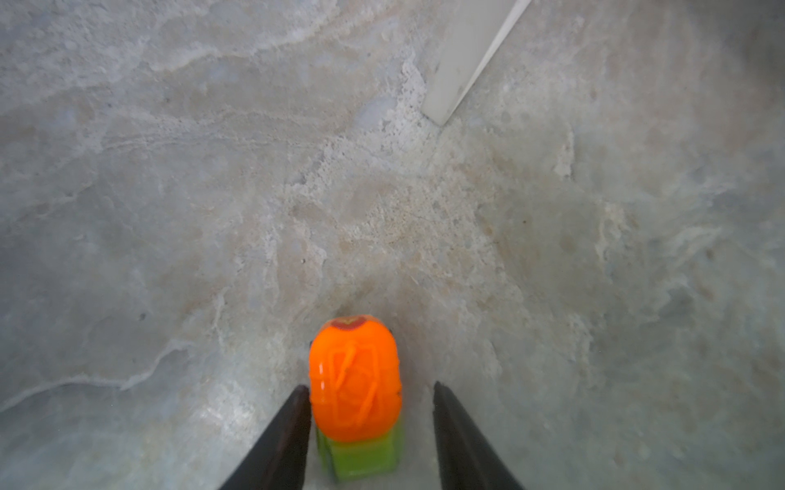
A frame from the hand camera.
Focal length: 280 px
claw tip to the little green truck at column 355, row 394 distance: 2.6 cm
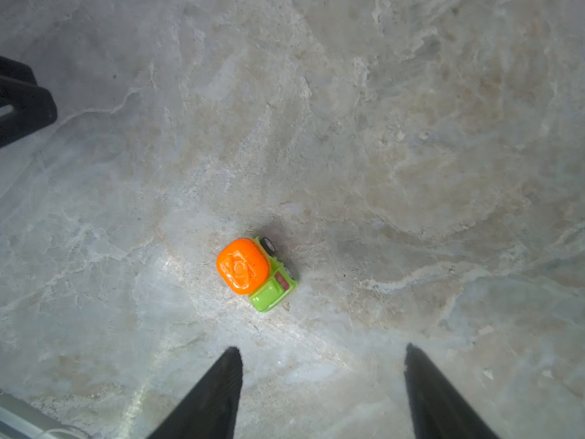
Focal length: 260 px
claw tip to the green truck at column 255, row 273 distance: 7.2 cm
